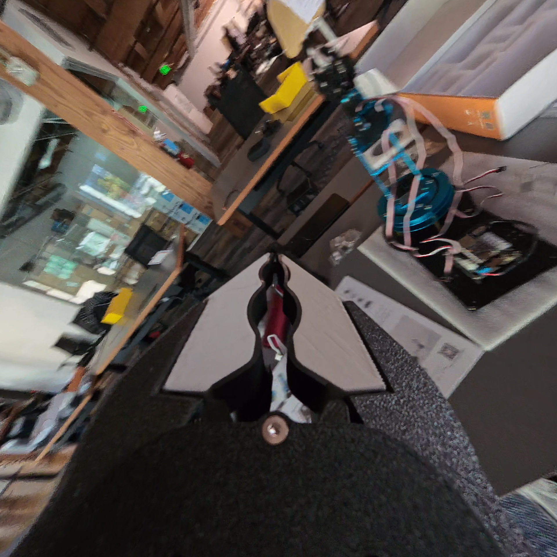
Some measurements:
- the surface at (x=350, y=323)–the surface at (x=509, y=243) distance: 16.5 in
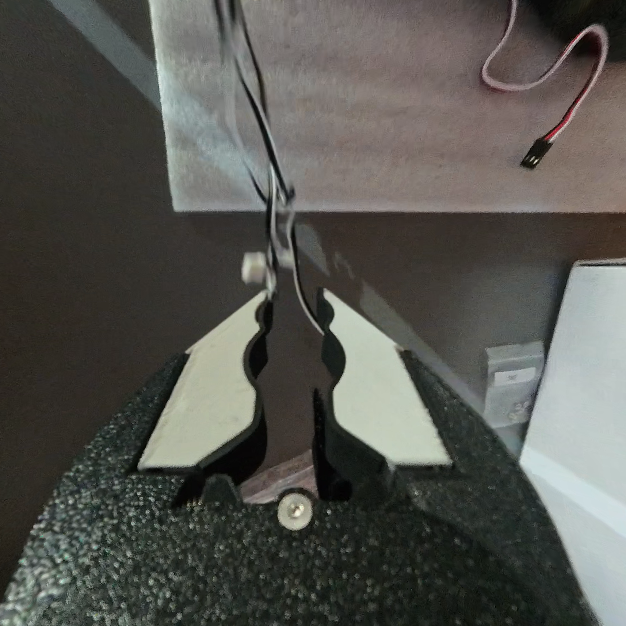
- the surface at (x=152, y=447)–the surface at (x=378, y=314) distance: 5.5 in
